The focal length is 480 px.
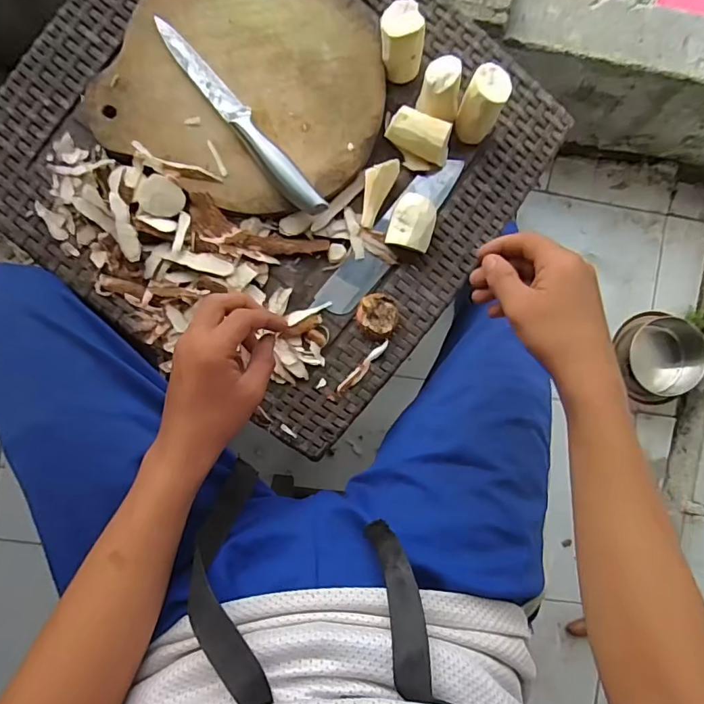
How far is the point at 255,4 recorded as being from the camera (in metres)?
0.488

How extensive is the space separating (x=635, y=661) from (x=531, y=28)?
0.804 meters

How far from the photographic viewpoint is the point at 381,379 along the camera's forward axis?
1.575ft

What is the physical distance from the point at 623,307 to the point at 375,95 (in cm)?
72.4

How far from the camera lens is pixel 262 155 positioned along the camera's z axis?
46.2cm

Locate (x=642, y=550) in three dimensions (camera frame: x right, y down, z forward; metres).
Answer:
(0.182, 0.126, 0.286)

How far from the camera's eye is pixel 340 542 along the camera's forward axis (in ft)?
1.169

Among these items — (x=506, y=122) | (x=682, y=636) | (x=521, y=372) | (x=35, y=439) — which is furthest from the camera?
(x=506, y=122)

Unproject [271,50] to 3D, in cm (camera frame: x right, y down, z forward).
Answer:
(-7.5, -27.0, 48.6)

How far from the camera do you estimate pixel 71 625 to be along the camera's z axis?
28.5 cm

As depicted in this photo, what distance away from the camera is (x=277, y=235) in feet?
1.596

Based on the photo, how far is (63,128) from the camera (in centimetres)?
48.0

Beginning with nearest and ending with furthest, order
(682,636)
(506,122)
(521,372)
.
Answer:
(682,636) → (521,372) → (506,122)

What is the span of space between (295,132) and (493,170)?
19.8 cm

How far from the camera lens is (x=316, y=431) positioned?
0.470 m

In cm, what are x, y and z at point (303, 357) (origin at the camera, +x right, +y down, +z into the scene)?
(-4.8, 0.9, 47.1)

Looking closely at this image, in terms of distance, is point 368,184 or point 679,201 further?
point 679,201

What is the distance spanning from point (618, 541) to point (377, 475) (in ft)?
0.667

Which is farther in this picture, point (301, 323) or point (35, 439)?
point (301, 323)

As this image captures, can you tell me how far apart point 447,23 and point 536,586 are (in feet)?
1.774

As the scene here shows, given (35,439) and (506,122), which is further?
(506,122)

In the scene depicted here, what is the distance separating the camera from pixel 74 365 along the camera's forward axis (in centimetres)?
39.8

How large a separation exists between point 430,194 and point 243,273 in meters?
0.201
